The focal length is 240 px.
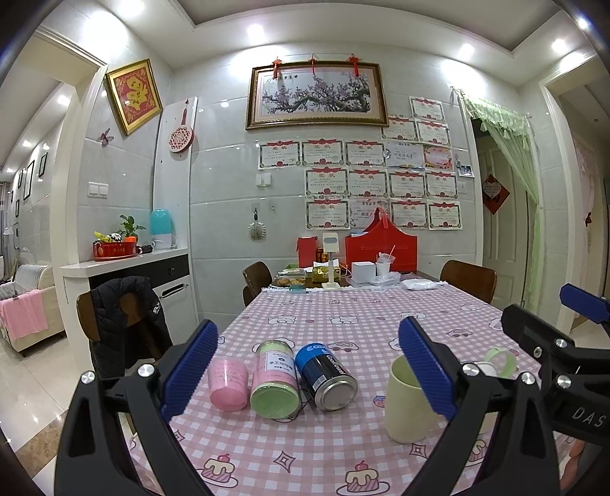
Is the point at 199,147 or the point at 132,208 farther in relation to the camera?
the point at 199,147

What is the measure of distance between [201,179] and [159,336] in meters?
1.107

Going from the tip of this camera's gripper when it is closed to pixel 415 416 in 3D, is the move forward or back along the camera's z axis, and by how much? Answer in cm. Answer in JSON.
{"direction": "forward", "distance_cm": 5.9}

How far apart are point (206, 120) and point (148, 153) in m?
0.519

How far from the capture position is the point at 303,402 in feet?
1.019

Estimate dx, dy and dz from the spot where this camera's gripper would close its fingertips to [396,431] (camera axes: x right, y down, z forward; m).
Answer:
(0.107, 0.174, 0.075)

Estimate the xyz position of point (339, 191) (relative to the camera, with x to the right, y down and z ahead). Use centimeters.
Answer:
(21.3, -40.6, 145.8)

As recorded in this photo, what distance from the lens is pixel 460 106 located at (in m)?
1.309

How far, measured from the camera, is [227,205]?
1.513 meters

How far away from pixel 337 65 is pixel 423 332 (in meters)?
1.922

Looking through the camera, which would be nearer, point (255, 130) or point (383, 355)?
point (383, 355)

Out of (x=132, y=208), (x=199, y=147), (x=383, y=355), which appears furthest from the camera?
(x=199, y=147)

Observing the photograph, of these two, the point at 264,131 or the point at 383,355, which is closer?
the point at 383,355

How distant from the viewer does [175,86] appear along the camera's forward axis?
1431mm

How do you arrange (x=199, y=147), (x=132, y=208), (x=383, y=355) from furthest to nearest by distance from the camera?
1. (x=199, y=147)
2. (x=132, y=208)
3. (x=383, y=355)

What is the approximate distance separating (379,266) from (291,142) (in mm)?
987

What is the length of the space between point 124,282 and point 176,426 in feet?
2.731

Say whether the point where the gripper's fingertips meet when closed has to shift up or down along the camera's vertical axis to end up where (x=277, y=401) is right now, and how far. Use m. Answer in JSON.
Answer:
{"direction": "down", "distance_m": 0.159}

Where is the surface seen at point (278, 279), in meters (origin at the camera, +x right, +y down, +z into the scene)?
(-0.129, 0.114, 1.091)

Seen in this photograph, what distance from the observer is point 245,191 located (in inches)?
58.86

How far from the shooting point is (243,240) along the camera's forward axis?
153.0 centimetres

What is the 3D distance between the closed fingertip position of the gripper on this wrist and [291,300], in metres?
0.729

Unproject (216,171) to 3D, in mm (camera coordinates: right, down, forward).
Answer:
(-632, -585, 1493)

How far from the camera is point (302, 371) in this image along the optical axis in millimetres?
333

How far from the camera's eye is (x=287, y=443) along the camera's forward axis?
0.225 m

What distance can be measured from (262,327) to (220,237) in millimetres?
1084

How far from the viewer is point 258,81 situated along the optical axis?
1.386 m
